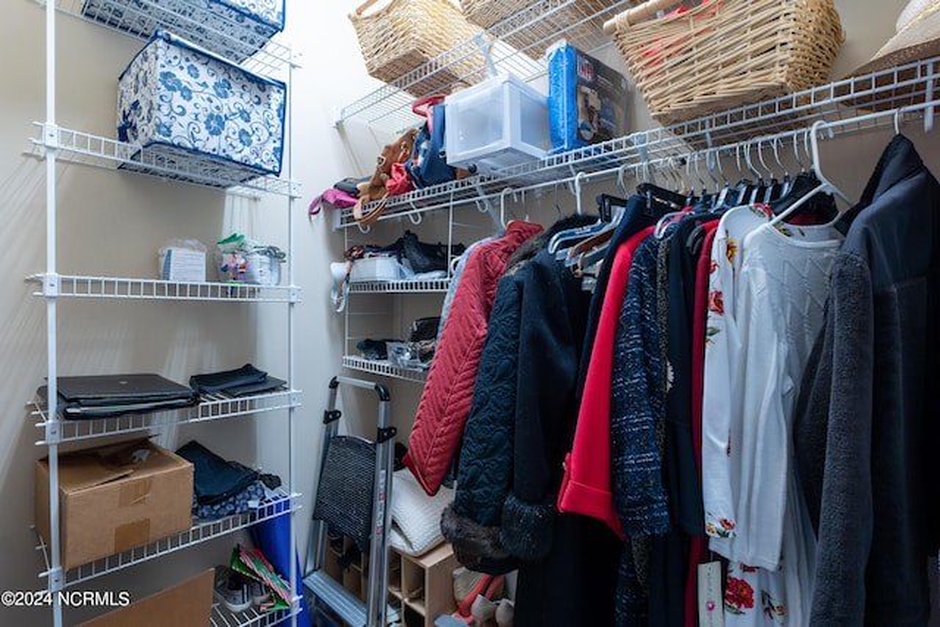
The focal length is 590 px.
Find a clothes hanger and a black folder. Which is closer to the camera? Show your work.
Clothes hanger: pixel (820, 176), depth ~ 97.8 cm
Black folder: pixel (119, 395), depth ~ 121.9 cm
Compare the depths: 97.8 < 121.9
Answer: clothes hanger
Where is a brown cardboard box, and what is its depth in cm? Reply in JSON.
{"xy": [115, 498], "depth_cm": 119.5}
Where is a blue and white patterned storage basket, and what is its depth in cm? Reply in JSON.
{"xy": [199, 115], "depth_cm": 129.3}
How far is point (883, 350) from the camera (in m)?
0.805
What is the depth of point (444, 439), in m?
1.157
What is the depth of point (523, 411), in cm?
100.6
